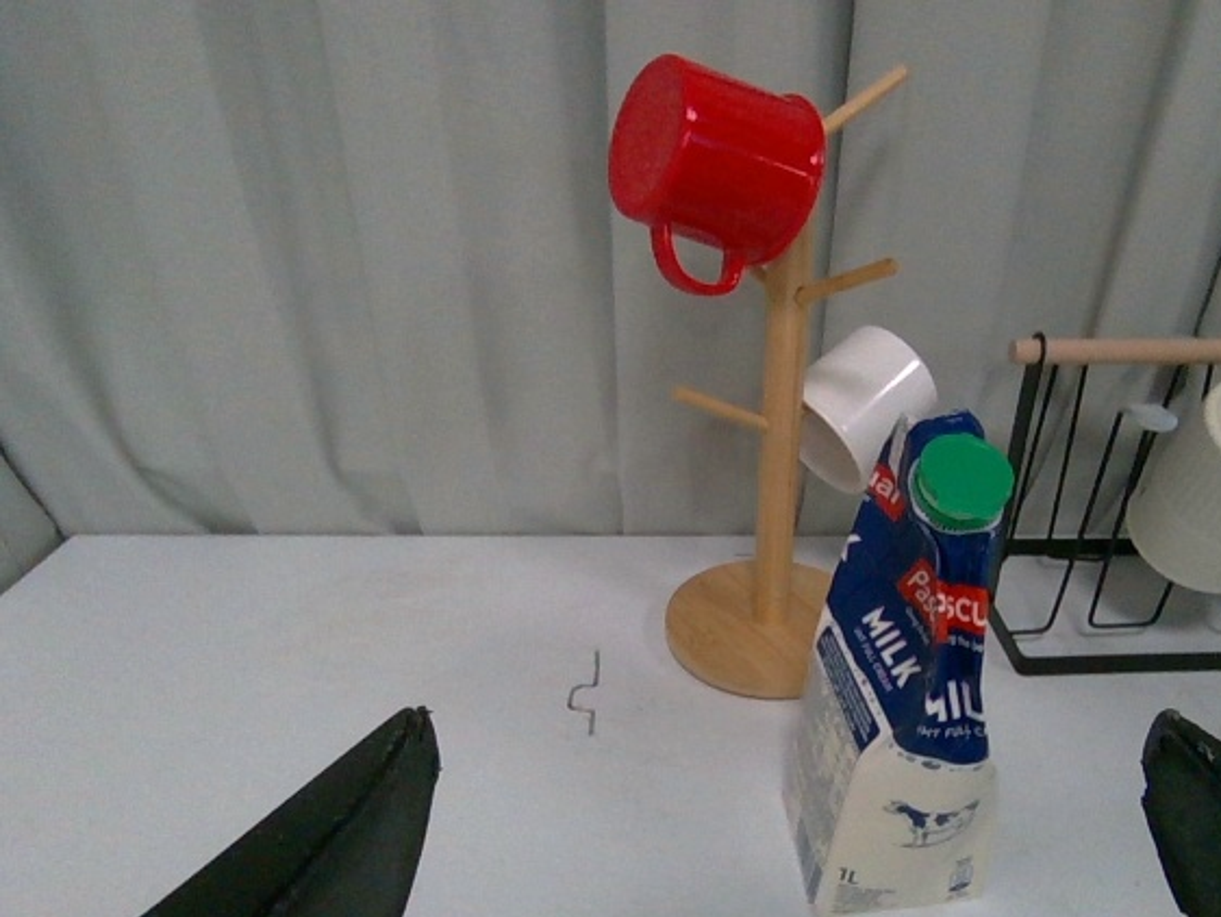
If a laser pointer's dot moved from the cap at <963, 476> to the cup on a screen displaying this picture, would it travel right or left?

Left.

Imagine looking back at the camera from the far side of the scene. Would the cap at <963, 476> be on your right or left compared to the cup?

Left.

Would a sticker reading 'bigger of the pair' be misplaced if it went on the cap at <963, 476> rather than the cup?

Yes.

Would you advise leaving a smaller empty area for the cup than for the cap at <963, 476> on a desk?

No.

